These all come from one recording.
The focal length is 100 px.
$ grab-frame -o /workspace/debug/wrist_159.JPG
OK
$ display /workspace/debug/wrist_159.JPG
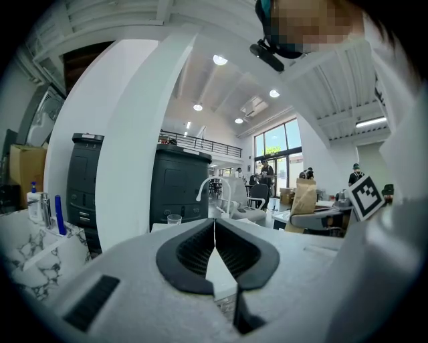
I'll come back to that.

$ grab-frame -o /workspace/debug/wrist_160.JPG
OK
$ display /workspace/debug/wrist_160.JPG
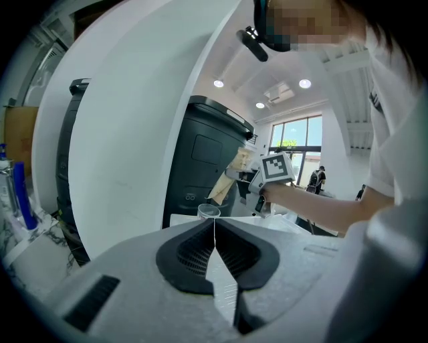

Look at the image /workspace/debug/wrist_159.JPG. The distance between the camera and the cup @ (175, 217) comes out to 21.3 inches.
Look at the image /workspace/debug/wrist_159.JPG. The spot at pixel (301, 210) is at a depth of 6.6 inches.
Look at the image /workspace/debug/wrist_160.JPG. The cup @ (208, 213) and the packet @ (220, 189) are 4.0 inches apart.
